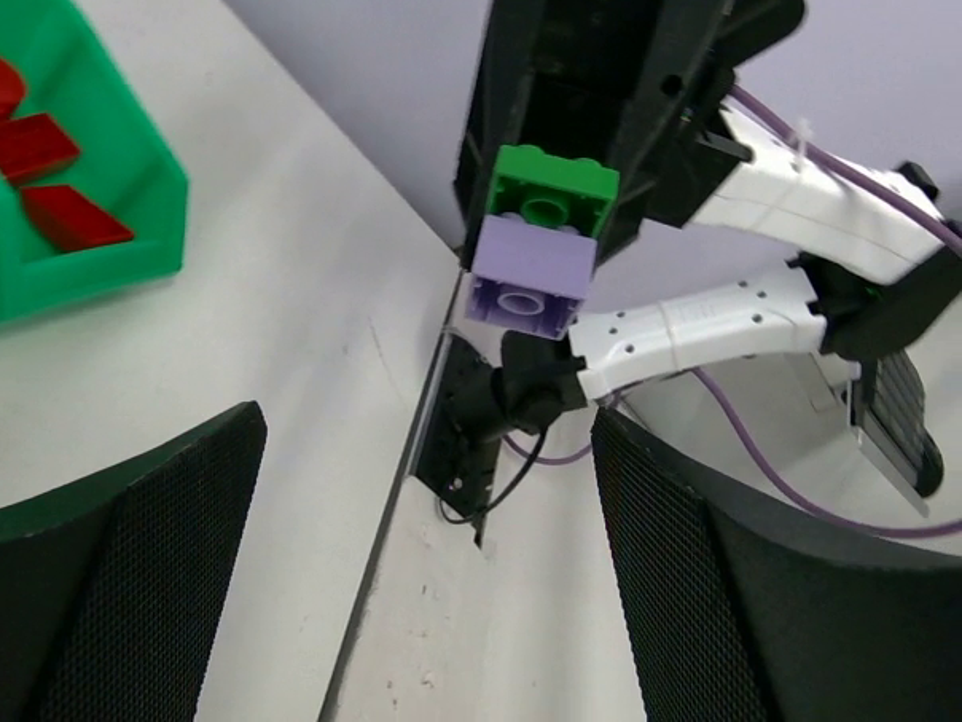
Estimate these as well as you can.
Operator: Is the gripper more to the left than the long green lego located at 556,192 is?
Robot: yes
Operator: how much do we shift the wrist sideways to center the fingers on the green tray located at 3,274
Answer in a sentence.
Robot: I need to move sideways to line up with the green tray located at 3,274, and the move is 21.8 cm left.
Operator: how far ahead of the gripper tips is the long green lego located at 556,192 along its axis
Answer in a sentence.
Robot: Along the tool axis, the long green lego located at 556,192 sits beyond the tool tip by 5.4 cm.
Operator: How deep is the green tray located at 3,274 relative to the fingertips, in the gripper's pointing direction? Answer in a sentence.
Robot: The fingertips would come level with the green tray located at 3,274 after a forward move of 13.7 cm.
